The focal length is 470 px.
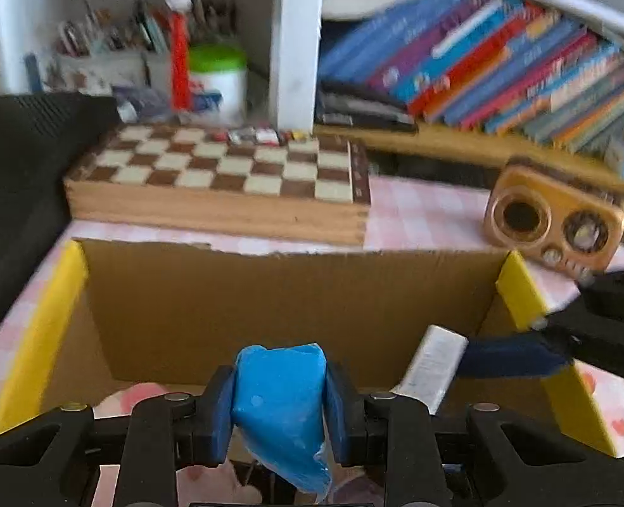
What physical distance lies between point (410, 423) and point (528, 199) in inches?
14.82

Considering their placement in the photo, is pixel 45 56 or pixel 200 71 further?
pixel 45 56

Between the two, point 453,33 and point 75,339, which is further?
point 453,33

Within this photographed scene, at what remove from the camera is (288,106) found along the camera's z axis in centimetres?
50.5

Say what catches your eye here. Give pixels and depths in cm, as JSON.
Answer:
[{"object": "worktop", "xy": [416, 211], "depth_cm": 49.3}, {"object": "cardboard box", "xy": [283, 306], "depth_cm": 25.2}, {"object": "blue packet", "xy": [280, 410], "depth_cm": 12.7}]

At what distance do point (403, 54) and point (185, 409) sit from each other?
54.6 cm

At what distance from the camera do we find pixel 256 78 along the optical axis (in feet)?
2.026

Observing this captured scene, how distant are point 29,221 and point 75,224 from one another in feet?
0.182

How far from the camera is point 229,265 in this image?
23.4 cm

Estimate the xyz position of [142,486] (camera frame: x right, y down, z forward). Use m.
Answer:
(-0.026, 0.036, 0.064)

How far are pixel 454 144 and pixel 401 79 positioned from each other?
10.5cm

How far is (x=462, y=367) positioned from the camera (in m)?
0.184

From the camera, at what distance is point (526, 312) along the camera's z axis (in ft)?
0.729

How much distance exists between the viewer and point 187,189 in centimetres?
40.4

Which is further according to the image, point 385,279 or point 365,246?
point 365,246

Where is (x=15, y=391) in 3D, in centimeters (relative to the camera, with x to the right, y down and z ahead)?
(-11.2, 5.2, 14.9)

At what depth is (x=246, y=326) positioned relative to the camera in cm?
25.9

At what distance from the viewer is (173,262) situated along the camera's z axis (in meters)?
0.231
